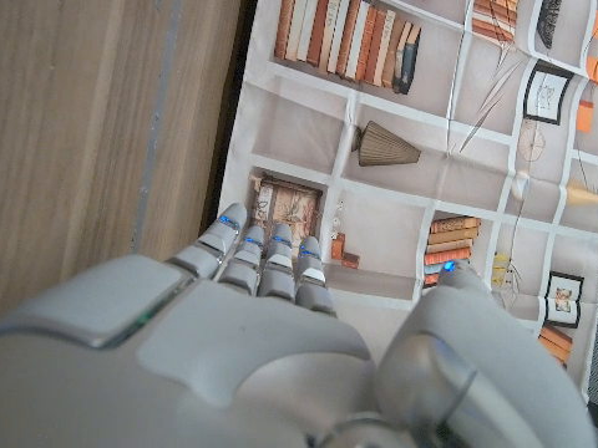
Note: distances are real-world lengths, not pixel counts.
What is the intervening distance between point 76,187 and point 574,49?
0.866 meters

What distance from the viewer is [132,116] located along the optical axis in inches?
9.15

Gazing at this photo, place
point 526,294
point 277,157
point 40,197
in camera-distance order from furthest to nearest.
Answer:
1. point 526,294
2. point 277,157
3. point 40,197

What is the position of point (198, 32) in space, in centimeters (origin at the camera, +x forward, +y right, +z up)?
(33.2, -11.0, 19.9)

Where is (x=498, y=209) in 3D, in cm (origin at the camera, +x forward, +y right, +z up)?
(52.5, 41.4, 2.8)

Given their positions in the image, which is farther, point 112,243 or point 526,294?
point 526,294

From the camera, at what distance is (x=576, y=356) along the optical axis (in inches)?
21.24

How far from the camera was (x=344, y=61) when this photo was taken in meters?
0.490

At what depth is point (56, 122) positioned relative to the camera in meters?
0.163

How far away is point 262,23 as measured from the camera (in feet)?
1.550

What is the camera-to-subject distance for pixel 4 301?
15.2 centimetres

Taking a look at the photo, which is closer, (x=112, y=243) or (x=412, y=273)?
(x=112, y=243)

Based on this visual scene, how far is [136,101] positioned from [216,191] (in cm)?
26.3

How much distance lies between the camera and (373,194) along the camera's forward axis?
1.675 ft

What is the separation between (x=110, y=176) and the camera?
0.715 feet

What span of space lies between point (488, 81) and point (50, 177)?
0.664m

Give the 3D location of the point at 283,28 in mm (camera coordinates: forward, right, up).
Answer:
(477, -22, 304)

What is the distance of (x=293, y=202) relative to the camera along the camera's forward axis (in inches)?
19.49

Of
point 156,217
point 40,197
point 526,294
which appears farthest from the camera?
point 526,294

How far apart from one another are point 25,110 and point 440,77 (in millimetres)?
577

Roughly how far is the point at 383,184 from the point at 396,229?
8.4 cm

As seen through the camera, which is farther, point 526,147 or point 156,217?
point 526,147

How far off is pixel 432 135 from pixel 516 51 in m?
0.242
